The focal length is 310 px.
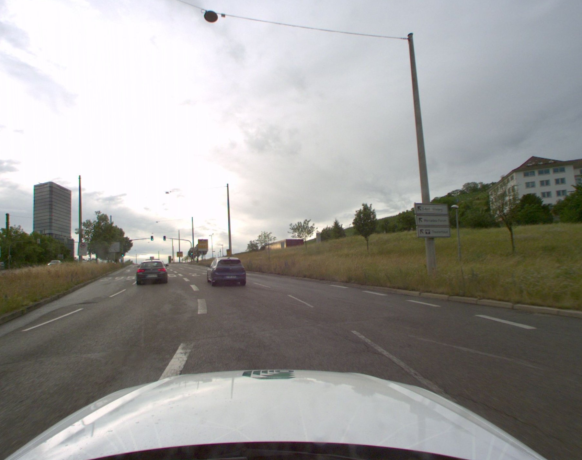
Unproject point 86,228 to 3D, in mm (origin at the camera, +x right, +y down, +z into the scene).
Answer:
(-29099, -268, 42147)

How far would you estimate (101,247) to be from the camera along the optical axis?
4204 centimetres

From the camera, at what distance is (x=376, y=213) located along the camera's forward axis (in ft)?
111

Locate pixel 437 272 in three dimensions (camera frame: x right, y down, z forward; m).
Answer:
(5.89, 1.76, 13.31)

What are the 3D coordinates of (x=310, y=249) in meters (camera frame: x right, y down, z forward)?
(2.73, 3.08, 48.69)

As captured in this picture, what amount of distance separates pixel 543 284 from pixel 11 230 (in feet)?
288

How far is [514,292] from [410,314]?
14.0 ft

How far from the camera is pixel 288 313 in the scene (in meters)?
7.74

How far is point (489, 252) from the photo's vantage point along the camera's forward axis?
24.3 m

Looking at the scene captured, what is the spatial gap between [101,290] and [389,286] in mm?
13818

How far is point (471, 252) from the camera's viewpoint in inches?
876

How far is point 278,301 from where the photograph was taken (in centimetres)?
984

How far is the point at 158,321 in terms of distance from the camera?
7140mm

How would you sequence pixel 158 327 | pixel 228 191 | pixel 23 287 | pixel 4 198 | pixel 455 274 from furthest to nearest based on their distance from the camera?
pixel 228 191 > pixel 455 274 > pixel 23 287 > pixel 4 198 > pixel 158 327

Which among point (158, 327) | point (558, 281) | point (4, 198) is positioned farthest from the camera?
point (558, 281)

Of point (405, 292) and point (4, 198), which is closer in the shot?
point (4, 198)

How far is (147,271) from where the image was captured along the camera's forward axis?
16.7 m

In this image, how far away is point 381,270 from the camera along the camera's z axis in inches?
664

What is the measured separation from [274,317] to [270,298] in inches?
126

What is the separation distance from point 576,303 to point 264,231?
48.4m

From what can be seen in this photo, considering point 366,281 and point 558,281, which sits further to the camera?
point 366,281

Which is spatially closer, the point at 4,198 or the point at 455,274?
the point at 4,198

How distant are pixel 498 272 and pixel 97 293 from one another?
55.0ft
